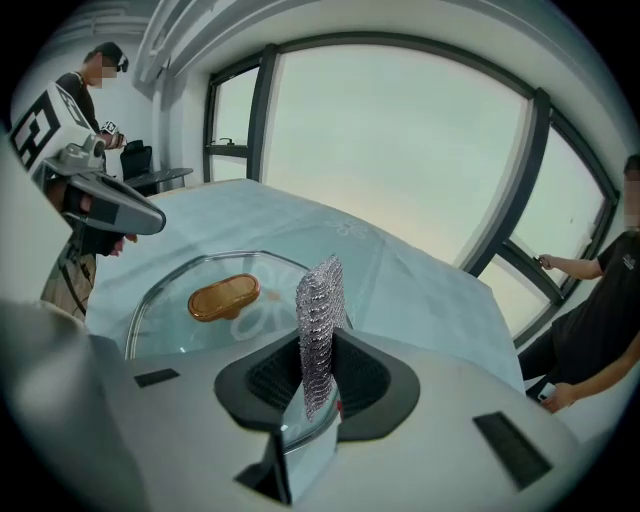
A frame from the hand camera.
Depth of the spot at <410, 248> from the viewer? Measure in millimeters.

487 mm

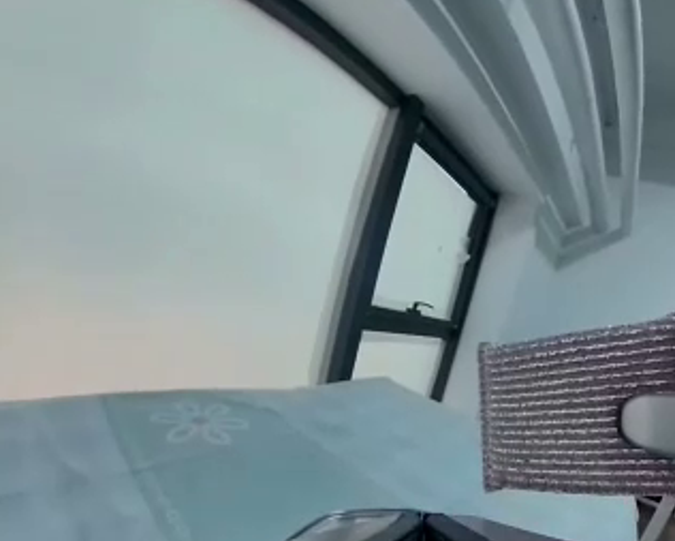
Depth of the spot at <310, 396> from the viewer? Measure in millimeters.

728 mm

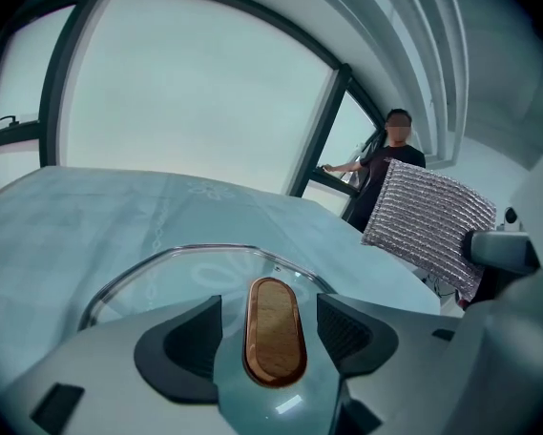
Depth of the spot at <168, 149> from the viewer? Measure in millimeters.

675 mm

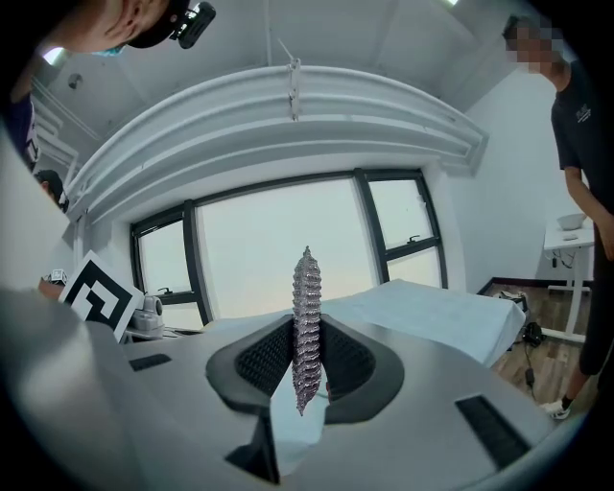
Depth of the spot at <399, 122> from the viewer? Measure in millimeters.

954 mm

